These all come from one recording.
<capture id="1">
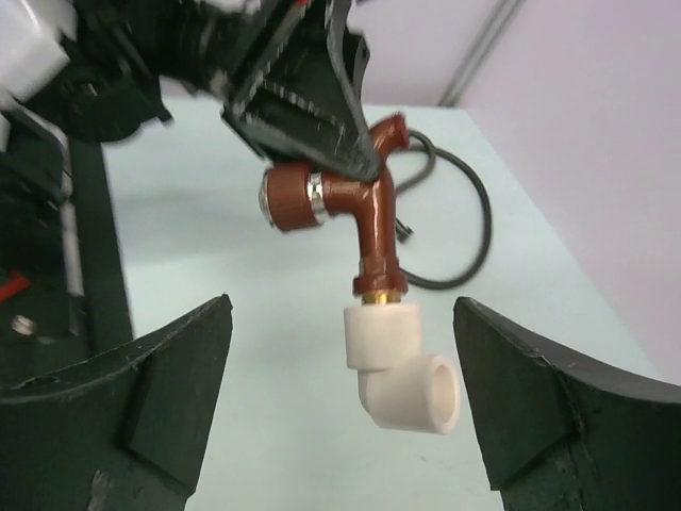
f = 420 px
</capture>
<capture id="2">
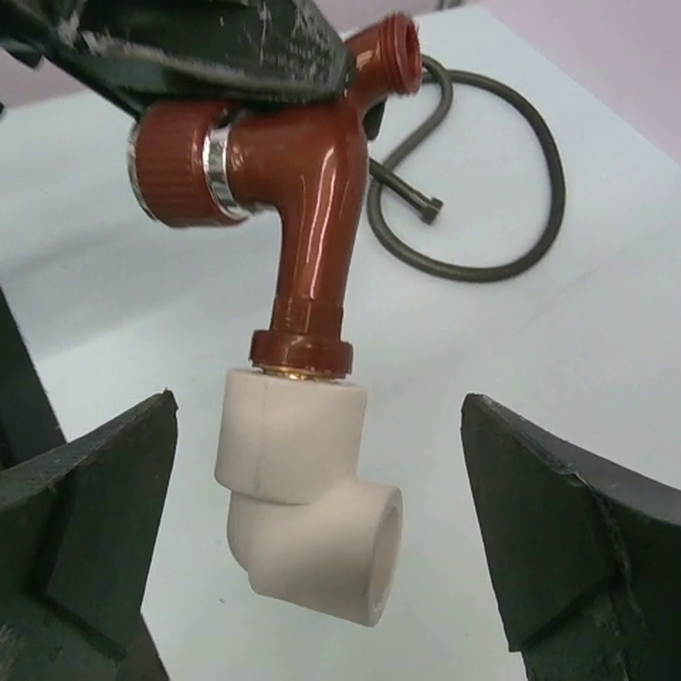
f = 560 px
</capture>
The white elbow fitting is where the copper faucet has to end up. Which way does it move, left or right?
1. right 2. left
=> 1. right
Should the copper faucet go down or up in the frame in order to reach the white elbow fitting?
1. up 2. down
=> 2. down
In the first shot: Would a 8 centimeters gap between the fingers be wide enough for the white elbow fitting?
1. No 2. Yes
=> 2. Yes
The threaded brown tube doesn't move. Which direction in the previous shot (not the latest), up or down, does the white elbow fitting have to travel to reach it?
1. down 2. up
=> 2. up
